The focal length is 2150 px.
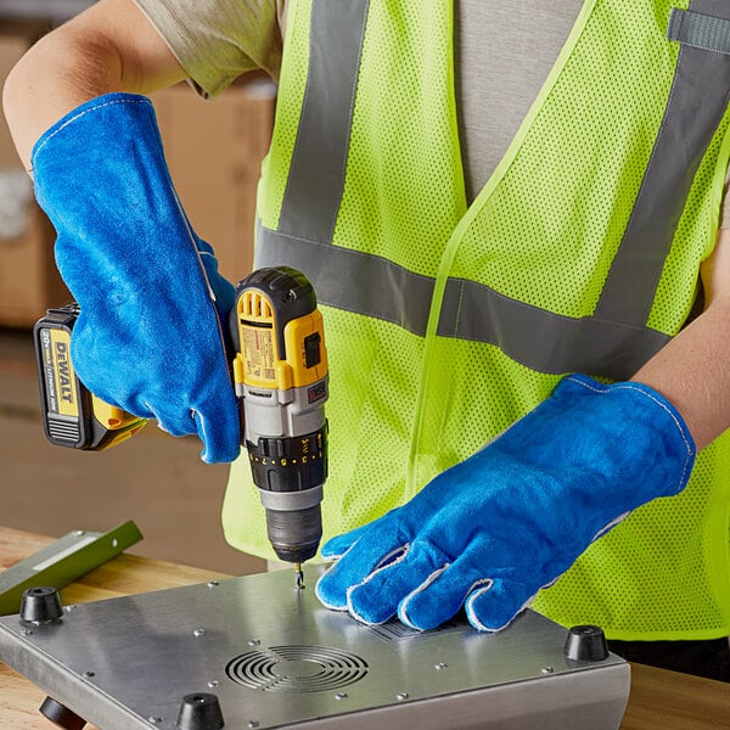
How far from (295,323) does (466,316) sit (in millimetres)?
420

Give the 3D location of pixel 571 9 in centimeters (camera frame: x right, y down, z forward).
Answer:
(20, -35, 212)

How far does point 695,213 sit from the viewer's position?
7.15 feet

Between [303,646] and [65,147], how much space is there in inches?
21.4

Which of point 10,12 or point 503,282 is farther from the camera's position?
point 10,12

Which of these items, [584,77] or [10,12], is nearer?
[584,77]

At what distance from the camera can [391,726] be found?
1666mm

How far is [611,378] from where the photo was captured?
7.56 feet

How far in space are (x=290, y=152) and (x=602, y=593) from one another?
0.59 metres

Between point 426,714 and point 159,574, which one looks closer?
point 426,714

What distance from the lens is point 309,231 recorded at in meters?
2.38

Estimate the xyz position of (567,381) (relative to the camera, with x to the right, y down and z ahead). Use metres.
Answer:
(0.21, 0.02, 2.20)

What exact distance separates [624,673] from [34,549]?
0.98 m

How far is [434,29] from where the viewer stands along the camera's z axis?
7.04 feet

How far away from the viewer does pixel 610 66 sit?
2.11 metres

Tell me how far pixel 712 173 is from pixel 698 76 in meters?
0.11

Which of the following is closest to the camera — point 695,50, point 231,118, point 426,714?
point 426,714

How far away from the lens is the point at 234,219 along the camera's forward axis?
6.79 meters

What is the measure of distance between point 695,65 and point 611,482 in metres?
0.43

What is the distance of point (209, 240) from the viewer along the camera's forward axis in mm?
6882

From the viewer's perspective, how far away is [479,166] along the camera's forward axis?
2233mm

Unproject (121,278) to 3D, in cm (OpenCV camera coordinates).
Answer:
(-22, -8, 198)

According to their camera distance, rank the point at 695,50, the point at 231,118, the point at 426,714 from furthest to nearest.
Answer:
the point at 231,118, the point at 695,50, the point at 426,714
